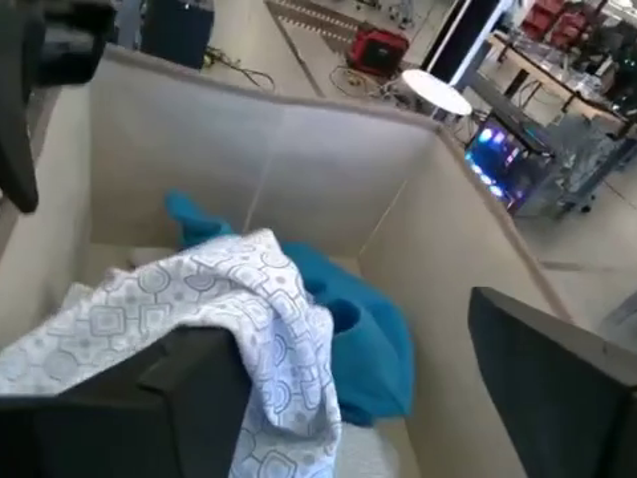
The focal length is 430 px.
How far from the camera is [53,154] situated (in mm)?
219

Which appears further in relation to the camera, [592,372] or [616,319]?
[616,319]

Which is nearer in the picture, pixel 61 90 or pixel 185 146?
pixel 61 90

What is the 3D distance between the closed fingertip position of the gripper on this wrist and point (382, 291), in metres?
0.32

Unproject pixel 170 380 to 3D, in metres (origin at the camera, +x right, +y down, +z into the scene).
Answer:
(-0.021, 0.020, 0.061)

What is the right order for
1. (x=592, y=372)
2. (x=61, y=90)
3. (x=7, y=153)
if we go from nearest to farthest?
(x=592, y=372), (x=7, y=153), (x=61, y=90)

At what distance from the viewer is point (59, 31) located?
0.20 meters

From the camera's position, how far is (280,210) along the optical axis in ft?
1.26

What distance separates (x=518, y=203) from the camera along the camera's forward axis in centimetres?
276.5

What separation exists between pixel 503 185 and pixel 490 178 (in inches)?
3.79

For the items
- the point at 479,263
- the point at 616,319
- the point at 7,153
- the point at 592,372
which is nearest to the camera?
the point at 592,372

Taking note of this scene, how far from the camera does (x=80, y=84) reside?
22.9 centimetres

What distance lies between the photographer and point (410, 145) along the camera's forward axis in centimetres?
37.1

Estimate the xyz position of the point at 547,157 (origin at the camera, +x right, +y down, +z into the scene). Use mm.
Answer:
(1403, -500, 2575)

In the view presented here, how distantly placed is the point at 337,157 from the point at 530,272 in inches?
6.87

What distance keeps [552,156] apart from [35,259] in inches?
113.48

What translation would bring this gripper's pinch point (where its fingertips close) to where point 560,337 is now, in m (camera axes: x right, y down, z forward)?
(0.030, -0.001, -0.035)

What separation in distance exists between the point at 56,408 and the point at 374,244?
1.343ft

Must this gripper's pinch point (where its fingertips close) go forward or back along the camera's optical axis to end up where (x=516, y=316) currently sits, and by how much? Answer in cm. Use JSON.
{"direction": "back", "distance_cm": 2.5}

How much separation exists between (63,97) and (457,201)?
0.27 metres

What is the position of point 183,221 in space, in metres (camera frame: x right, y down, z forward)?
(-0.107, -0.014, 0.343)

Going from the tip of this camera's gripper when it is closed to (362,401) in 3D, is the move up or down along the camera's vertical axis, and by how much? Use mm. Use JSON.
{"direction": "down", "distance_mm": 86}

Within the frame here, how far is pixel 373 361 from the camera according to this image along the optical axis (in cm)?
27.0

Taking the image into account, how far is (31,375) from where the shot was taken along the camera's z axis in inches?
5.98

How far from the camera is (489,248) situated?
0.31 m

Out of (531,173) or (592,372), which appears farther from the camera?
(531,173)

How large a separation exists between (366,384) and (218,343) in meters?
0.22
